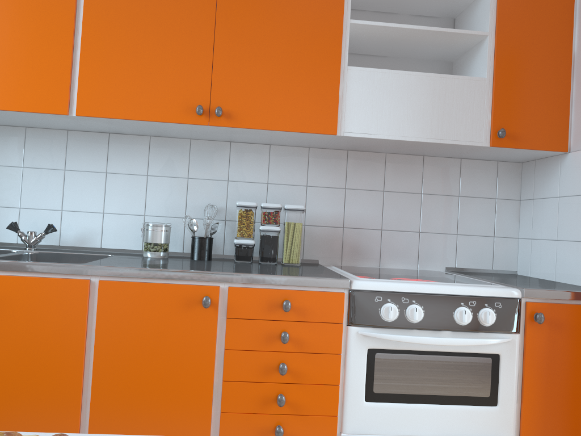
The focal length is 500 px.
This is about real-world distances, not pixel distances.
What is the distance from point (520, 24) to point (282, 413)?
5.99 ft

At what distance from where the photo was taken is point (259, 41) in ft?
6.65

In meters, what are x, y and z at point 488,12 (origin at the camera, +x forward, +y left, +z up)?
(2.12, -0.90, 0.84)

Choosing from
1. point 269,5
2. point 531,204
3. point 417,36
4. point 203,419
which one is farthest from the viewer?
point 531,204

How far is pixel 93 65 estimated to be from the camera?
1974mm

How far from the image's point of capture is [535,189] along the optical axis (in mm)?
2348

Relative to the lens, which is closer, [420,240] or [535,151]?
[535,151]

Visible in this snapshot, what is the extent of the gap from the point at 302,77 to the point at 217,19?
1.35 feet

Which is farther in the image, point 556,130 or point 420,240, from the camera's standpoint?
point 420,240

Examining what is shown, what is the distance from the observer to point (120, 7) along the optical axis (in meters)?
1.99

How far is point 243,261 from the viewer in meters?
2.15

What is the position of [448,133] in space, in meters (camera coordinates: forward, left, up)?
(2.09, -0.72, 0.33)

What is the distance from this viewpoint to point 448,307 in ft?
5.68

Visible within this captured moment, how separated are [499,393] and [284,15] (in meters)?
1.64

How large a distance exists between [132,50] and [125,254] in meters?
0.86

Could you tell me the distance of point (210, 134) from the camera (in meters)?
2.22

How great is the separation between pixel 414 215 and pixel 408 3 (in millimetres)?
990

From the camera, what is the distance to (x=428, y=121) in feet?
6.84

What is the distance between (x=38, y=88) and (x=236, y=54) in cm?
78

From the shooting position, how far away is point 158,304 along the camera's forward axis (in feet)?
5.47

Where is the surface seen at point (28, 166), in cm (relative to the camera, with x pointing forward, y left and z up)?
(229, 113, 21)

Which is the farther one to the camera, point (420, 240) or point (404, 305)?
point (420, 240)

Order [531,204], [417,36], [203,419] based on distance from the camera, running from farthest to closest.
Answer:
1. [531,204]
2. [417,36]
3. [203,419]
